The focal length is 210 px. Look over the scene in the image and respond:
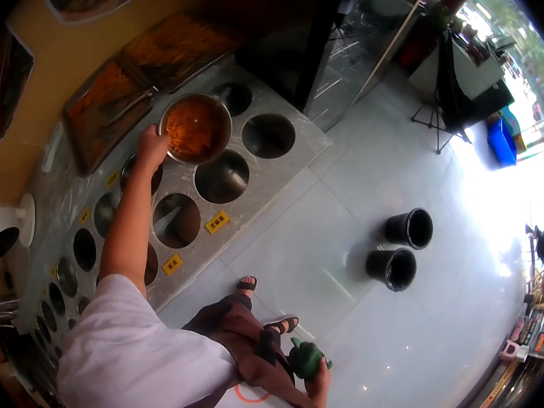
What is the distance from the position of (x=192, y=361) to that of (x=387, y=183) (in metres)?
1.521

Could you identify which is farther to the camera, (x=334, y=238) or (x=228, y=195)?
(x=334, y=238)

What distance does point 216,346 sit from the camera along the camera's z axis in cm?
20.9

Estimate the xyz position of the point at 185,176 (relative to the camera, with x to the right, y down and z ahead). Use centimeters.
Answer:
(-22.8, -7.4, 52.2)

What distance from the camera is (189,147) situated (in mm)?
474

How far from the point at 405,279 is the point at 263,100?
1.201 meters

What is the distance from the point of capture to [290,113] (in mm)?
566

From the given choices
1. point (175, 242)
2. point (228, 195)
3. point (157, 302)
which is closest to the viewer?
point (157, 302)

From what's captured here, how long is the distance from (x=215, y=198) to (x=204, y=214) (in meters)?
0.253

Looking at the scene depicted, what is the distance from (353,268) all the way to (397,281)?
0.325 metres

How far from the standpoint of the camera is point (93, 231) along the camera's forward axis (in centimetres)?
46.0

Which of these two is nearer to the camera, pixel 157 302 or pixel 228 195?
pixel 157 302

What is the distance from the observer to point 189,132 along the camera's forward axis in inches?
17.96

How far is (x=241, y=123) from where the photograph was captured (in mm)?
562

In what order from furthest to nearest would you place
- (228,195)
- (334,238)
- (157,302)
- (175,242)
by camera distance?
(334,238) > (228,195) > (175,242) > (157,302)

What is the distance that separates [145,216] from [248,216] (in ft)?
0.837

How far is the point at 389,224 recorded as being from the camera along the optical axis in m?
1.245

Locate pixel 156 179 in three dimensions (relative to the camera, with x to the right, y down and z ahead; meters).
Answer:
(-0.321, -0.069, 0.522)

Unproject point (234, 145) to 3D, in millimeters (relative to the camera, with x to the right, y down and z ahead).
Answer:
(-100, -158, 548)

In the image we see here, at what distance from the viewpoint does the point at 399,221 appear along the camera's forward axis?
1.159m

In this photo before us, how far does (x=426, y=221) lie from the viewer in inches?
41.43

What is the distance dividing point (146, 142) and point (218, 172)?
0.419 m
